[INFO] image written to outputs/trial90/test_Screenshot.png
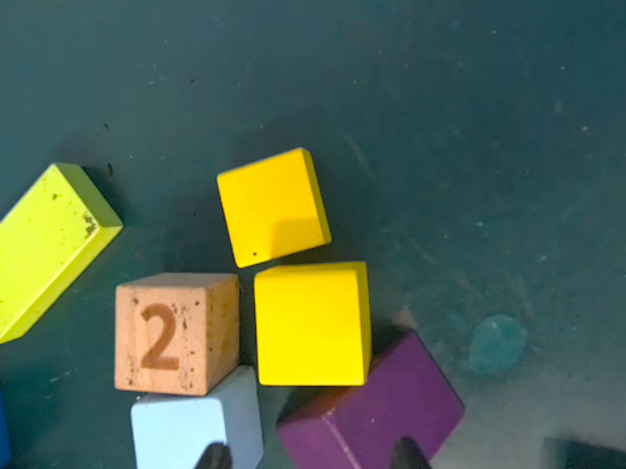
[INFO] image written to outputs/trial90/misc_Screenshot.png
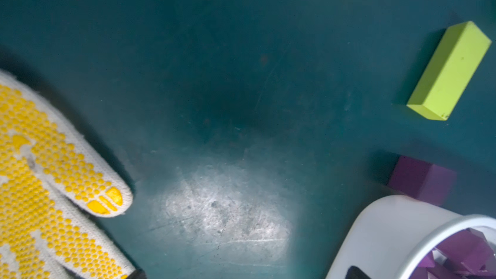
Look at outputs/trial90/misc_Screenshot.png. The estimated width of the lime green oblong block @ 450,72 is 3 centimeters.
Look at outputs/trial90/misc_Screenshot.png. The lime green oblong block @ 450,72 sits 15 centimeters from the camera.
